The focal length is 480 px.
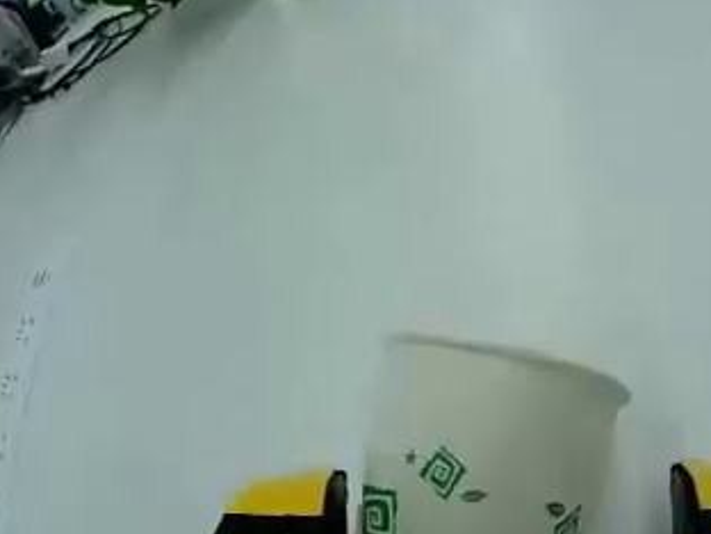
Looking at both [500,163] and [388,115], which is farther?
[388,115]

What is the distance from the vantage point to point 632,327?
159 mm

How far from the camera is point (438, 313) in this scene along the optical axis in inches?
7.56

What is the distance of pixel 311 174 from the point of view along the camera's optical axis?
0.27m

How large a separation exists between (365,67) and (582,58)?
0.473ft

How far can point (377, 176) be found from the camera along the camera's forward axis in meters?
0.25

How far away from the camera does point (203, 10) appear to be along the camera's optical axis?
0.50 meters

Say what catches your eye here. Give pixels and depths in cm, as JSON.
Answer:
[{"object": "white desk", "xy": [513, 158], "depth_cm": 22.3}, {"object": "single paper cup", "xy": [479, 500], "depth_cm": 8.3}]

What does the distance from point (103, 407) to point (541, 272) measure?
23.4cm

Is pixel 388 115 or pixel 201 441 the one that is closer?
pixel 201 441

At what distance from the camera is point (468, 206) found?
21.7cm

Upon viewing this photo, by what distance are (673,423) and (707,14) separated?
0.982ft

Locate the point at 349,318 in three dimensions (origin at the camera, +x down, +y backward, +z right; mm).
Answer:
(22, -206, -3)

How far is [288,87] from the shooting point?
1.085 feet

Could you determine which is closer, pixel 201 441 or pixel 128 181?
pixel 201 441

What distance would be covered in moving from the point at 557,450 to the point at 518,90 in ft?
0.73

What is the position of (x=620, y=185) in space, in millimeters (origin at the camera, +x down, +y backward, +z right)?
(-37, -193, 119)

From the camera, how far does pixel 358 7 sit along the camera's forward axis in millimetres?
377
